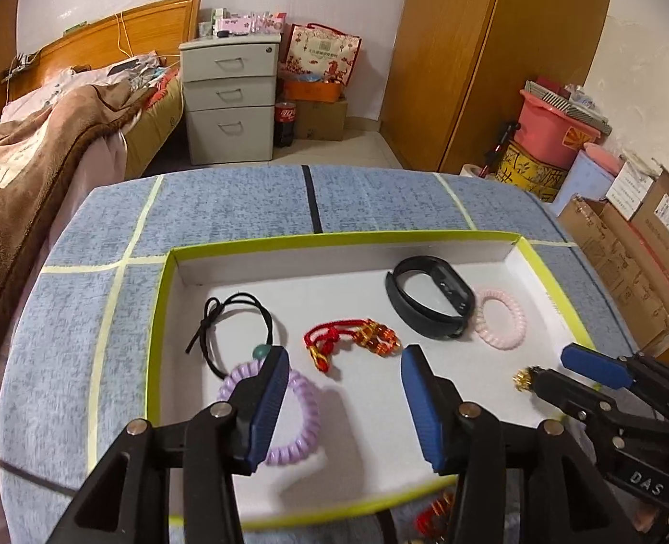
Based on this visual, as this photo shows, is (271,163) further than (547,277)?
Yes

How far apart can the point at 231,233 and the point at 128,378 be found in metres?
0.132

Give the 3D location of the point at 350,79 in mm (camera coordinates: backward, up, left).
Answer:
(-1396, 1071, -79)

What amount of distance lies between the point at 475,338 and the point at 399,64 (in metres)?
1.537

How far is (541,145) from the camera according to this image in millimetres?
746

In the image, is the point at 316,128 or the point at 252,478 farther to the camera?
the point at 316,128

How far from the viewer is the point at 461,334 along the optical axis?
183 millimetres

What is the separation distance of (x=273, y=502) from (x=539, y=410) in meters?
0.176

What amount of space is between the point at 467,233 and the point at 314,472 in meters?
0.194

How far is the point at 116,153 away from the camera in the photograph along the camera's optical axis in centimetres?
55.7

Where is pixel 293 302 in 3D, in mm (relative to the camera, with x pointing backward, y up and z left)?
(-185, -19, 26)

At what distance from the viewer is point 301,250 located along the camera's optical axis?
0.611 ft

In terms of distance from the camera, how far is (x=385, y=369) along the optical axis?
163 millimetres

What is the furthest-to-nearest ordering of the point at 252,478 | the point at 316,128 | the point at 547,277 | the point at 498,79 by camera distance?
the point at 316,128 → the point at 498,79 → the point at 547,277 → the point at 252,478

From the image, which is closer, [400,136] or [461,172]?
[461,172]

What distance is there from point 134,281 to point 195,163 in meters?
1.207

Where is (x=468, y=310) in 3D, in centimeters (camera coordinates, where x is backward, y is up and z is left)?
(-17.8, -2.5, -8.7)

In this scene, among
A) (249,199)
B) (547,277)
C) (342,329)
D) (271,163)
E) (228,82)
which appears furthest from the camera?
(271,163)

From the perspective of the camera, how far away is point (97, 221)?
0.686 feet

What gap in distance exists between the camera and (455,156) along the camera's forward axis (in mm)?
966

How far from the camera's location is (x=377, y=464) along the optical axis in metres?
0.126

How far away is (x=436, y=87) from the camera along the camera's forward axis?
927 mm

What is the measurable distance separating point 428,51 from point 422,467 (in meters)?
1.330
